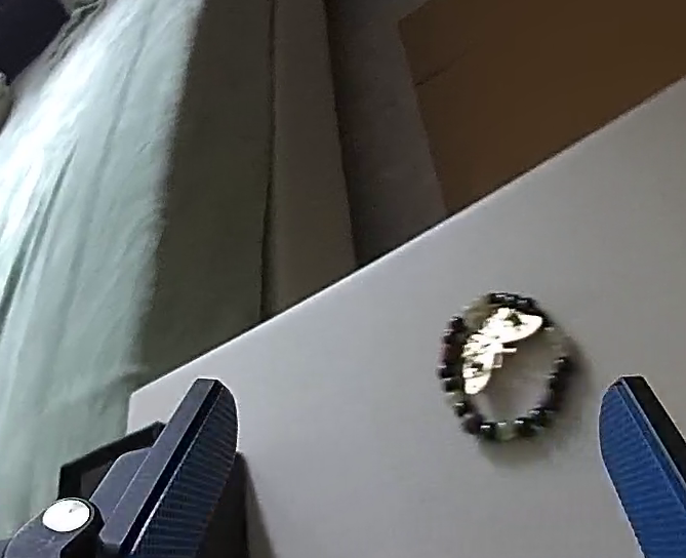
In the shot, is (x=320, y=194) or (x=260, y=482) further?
(x=320, y=194)

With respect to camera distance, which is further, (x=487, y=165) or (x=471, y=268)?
(x=487, y=165)

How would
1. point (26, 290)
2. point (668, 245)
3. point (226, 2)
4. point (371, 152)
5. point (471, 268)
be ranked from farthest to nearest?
point (371, 152)
point (226, 2)
point (26, 290)
point (471, 268)
point (668, 245)

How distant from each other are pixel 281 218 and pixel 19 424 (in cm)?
38.2

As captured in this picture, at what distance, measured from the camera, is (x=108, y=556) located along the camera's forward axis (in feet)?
0.249

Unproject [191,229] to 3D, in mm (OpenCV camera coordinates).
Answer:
(-148, -47, 604)

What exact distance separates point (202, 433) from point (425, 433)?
0.181 m

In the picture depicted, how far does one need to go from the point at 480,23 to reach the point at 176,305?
852 mm

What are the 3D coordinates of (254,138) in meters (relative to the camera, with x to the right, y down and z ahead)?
(-0.114, -0.176, 0.790)

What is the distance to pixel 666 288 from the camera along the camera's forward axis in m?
0.221

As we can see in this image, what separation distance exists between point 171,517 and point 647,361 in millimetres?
188

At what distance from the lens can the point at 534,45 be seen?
98.0cm

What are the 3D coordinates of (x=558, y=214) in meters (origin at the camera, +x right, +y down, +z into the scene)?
(0.096, -0.028, 0.271)

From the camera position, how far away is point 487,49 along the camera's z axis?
1050 millimetres

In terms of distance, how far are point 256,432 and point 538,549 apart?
17.3cm

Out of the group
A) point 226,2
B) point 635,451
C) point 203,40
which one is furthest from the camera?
point 226,2

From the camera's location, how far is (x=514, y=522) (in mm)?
224

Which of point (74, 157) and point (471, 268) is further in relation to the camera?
point (74, 157)

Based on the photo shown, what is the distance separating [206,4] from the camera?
85.1 centimetres

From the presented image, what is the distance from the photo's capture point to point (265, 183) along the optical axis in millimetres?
758

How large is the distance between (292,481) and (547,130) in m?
0.736

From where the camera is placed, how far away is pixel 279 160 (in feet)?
2.679

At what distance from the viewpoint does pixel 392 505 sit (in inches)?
10.36
